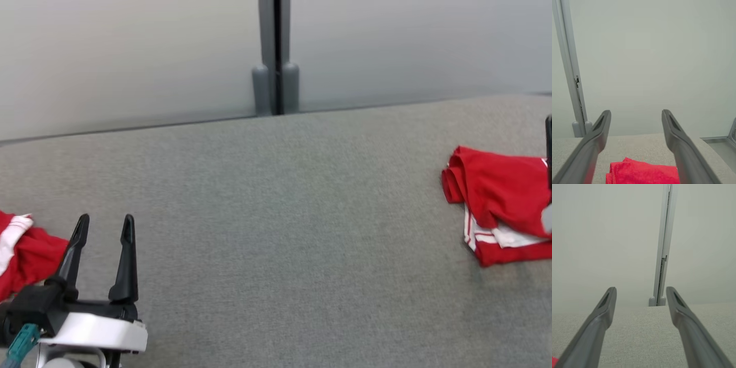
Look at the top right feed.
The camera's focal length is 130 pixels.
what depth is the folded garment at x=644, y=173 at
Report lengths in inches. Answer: ~8.8in.
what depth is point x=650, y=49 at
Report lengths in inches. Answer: ~23.8in.
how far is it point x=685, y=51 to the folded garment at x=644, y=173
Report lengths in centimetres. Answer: ~56.7cm.
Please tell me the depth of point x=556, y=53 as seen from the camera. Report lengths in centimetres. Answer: ~54.4cm.
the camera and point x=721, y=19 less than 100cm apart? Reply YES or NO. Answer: YES.
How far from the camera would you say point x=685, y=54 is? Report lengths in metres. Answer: ~0.636m.
